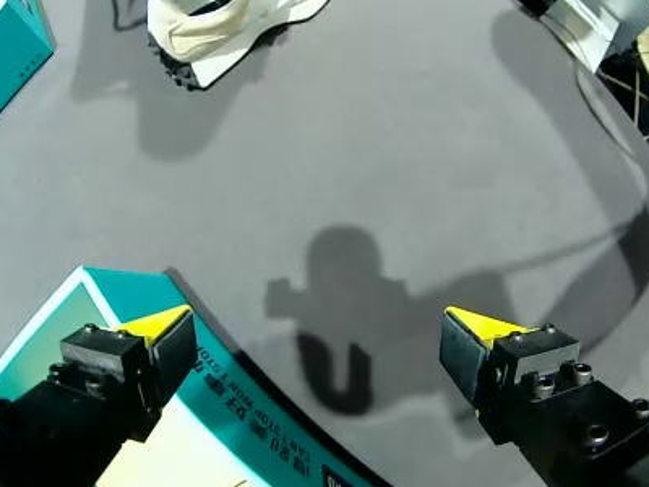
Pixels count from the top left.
1. Can you tell how far the shoebox seen at (x=250, y=437) is from the camera? Answer in a sentence.
From the viewpoint of this photo, the shoebox seen at (x=250, y=437) is 211 mm away.
2. Can you tell how far the point at (x=398, y=198) is from the camera? Answer in a sentence.
From the viewpoint of this photo, the point at (x=398, y=198) is 336 mm away.
3. Can you tell how far the point at (x=581, y=301) is from the camera? Answer in a sentence.
From the viewpoint of this photo, the point at (x=581, y=301) is 327 mm away.
4. Can you tell how far the point at (x=382, y=461) is from the camera? Answer in a sentence.
From the viewpoint of this photo, the point at (x=382, y=461) is 306 mm away.
5. Can you tell how far the point at (x=292, y=124) is from the camera? Answer in a sentence.
From the viewpoint of this photo, the point at (x=292, y=124) is 342 mm away.
6. Can you tell how far the point at (x=125, y=215) is from the camera? Answer in a sentence.
From the viewpoint of this photo, the point at (x=125, y=215) is 328 mm away.
7. does the point at (x=130, y=275) sit further than 100 mm away from the lens
Reply YES or NO.
YES
8. For this image, determine the depth of the point at (x=422, y=270). Answer in a sentence.
Relative to the camera, the point at (x=422, y=270) sits at a depth of 329 mm.
